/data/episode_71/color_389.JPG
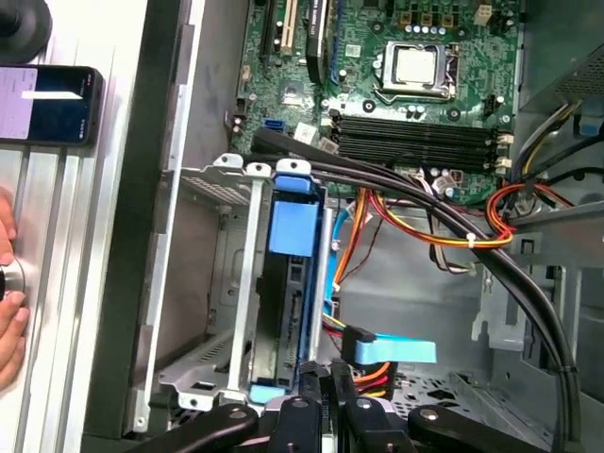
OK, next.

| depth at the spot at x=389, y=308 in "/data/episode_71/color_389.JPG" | 333 millimetres |
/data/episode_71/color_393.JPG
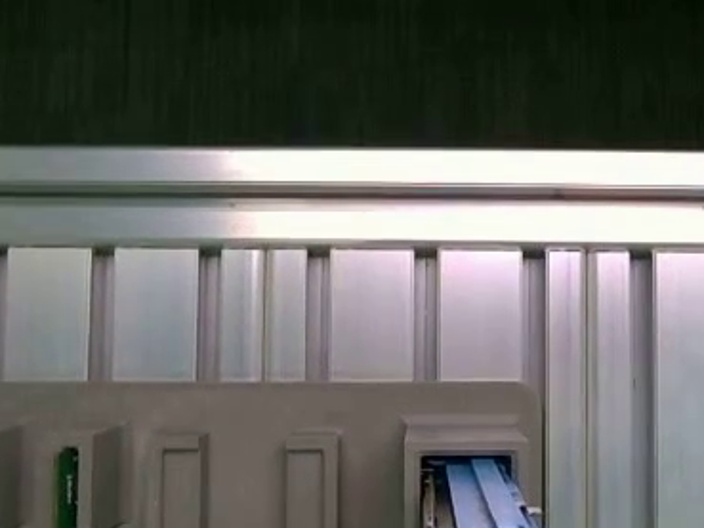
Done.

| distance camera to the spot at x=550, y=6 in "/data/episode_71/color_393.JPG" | 1108 millimetres |
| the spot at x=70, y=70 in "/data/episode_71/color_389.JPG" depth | 359 millimetres |
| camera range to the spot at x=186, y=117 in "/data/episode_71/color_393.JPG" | 1152 millimetres |
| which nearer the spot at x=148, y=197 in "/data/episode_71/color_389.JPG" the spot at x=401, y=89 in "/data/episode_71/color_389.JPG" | the spot at x=148, y=197 in "/data/episode_71/color_389.JPG" |
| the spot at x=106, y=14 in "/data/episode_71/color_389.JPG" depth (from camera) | 377 millimetres |
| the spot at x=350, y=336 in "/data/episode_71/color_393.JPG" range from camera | 277 millimetres |
